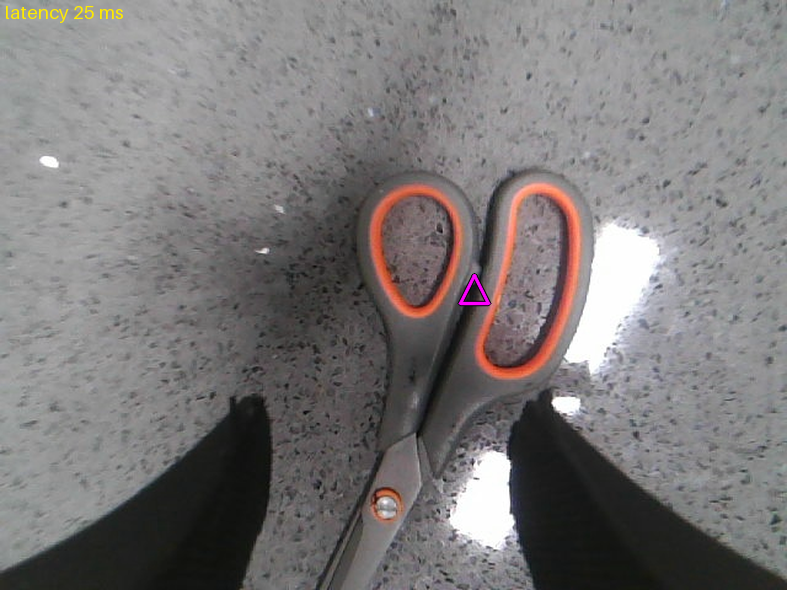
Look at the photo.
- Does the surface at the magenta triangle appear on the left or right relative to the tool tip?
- Right
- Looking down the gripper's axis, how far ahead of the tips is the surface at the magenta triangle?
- Approximately 88 mm
